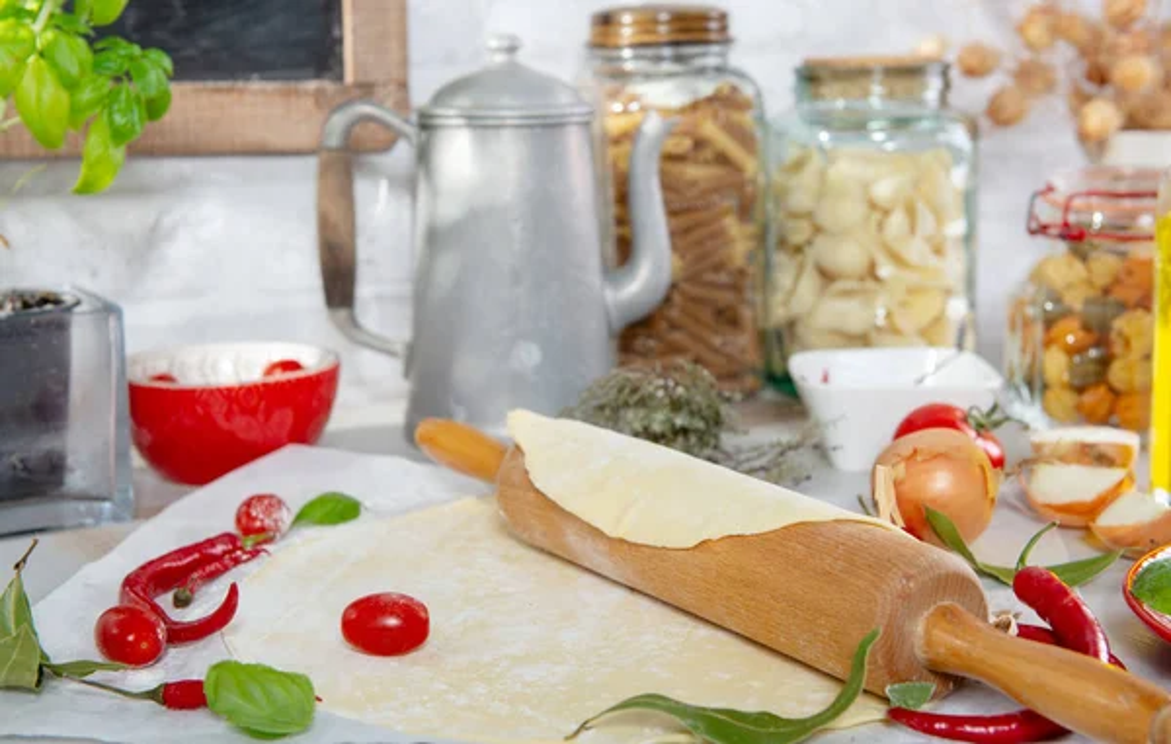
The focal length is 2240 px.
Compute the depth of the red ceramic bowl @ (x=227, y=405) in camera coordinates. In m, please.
The red ceramic bowl @ (x=227, y=405) appears at a camera distance of 1.285m.
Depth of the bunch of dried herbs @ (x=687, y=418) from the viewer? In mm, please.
The depth of the bunch of dried herbs @ (x=687, y=418) is 1293mm.
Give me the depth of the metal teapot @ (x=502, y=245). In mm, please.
The distance from the camera to the metal teapot @ (x=502, y=245) is 1344mm.
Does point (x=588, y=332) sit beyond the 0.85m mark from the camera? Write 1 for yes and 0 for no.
1
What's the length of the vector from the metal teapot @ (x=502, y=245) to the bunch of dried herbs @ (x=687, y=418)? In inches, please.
Going straight from the metal teapot @ (x=502, y=245) to the bunch of dried herbs @ (x=687, y=418) covers 6.2in.
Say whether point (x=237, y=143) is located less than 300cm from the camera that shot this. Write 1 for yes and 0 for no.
1
